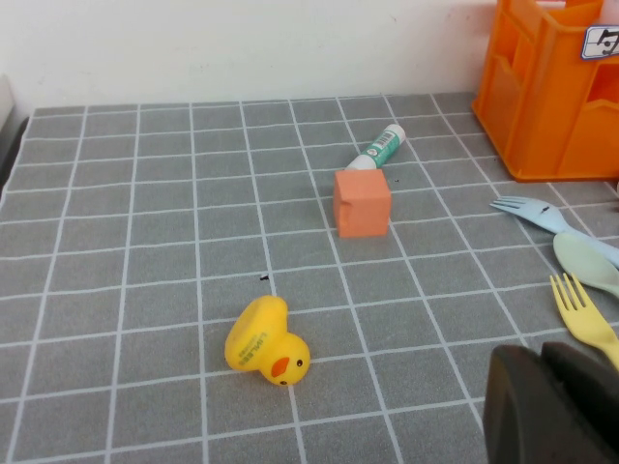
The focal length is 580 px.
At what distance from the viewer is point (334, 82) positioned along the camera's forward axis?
622 millimetres

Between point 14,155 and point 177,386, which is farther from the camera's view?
point 14,155

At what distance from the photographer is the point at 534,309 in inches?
15.54

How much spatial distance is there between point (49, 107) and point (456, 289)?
444mm

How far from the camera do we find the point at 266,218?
46.4 cm

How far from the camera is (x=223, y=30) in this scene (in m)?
0.572

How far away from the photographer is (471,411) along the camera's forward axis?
334 mm

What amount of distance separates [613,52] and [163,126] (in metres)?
0.392

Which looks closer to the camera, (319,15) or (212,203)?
(212,203)

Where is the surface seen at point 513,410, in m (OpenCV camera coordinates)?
(0.032, 0.026, 0.092)

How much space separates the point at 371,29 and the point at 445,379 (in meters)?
0.381

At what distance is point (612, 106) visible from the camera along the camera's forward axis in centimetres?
46.2

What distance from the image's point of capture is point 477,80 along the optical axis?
2.107 ft

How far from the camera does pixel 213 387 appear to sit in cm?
34.1

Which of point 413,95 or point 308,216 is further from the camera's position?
point 413,95

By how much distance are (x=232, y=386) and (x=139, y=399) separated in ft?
0.172

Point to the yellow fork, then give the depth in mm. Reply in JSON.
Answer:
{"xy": [586, 308], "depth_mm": 390}

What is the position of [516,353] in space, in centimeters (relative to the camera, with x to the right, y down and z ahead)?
(3.8, 2.0, 10.5)
